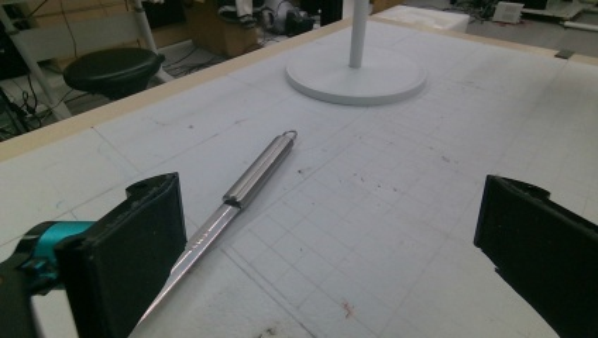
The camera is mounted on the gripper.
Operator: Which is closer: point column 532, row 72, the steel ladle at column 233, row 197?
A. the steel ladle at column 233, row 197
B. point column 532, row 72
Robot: A
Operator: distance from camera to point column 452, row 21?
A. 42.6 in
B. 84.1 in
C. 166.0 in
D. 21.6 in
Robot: B
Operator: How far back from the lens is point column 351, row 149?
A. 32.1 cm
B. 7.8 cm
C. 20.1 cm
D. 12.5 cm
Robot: A
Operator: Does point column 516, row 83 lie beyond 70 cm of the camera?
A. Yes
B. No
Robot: B
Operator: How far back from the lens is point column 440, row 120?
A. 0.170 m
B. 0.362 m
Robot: B
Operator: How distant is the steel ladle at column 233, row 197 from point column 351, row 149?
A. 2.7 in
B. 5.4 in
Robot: B
